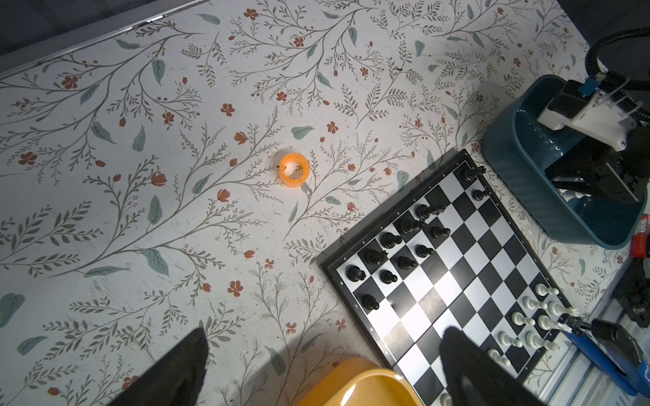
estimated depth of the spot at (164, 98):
29.9 centimetres
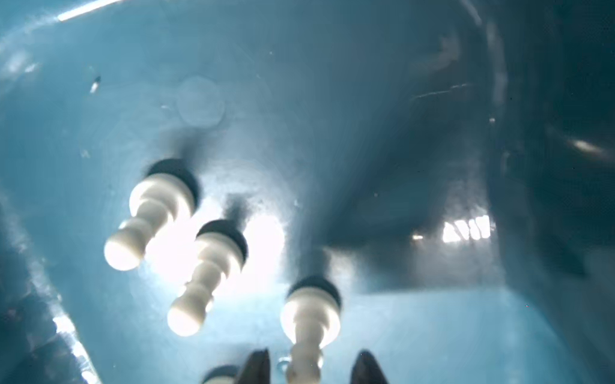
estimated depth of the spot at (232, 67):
8.9 centimetres
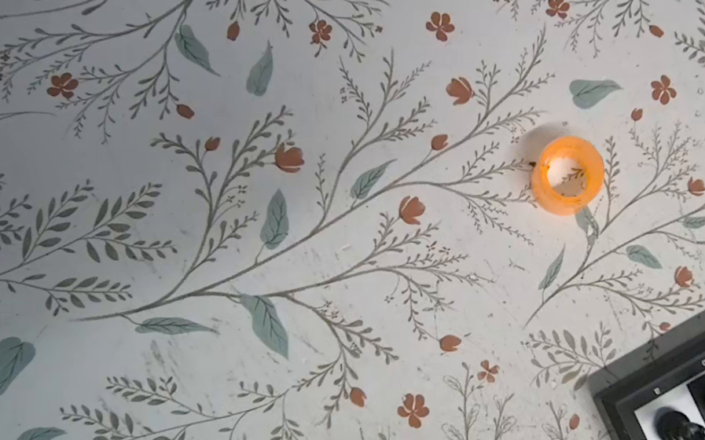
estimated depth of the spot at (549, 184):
28.6 centimetres
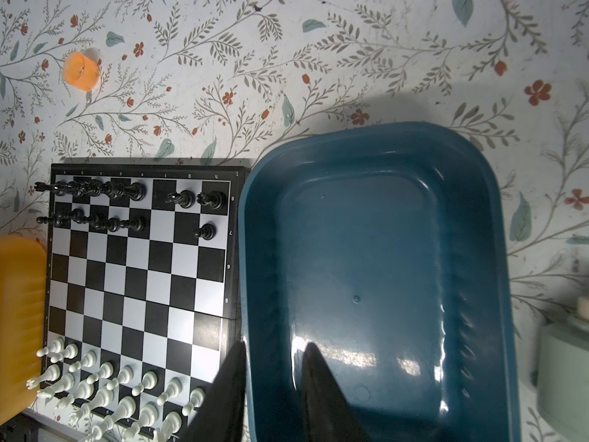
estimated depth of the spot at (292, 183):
23.1 centimetres
